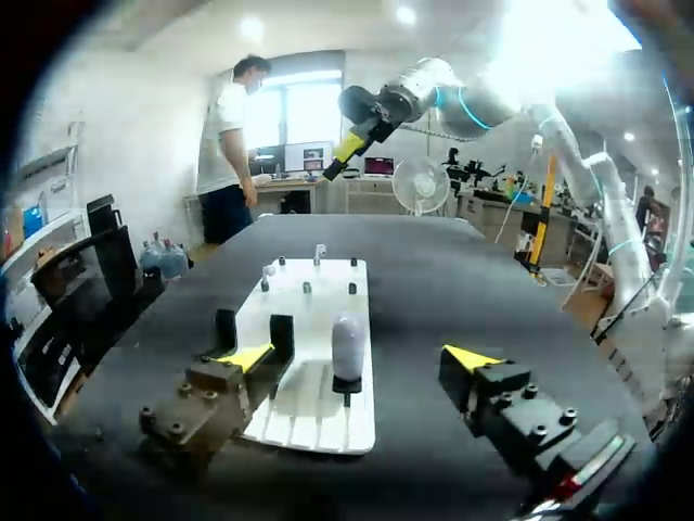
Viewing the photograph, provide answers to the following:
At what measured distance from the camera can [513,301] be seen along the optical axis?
0.28 metres

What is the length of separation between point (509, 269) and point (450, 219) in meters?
0.36

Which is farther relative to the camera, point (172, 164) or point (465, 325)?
point (172, 164)

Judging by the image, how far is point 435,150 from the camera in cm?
245.8

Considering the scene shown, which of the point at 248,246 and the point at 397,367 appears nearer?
the point at 397,367

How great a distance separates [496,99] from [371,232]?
40.5 cm

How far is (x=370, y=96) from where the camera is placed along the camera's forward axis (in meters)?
0.29

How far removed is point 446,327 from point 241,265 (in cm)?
35.1

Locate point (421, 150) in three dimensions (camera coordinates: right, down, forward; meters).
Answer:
(0.801, -1.436, 2.515)

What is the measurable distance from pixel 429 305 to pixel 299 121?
3.04 m

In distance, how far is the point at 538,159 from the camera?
6.927ft

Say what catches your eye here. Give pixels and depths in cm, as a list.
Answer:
- case (345, 345): 14.4 cm

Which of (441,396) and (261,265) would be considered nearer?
(441,396)

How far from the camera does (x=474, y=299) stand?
289 mm

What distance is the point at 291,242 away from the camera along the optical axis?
48.5cm

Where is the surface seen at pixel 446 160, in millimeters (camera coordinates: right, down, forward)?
(1116, -1319, 2490)

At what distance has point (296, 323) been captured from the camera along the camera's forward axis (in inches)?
9.22

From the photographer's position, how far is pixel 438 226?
2.023 ft
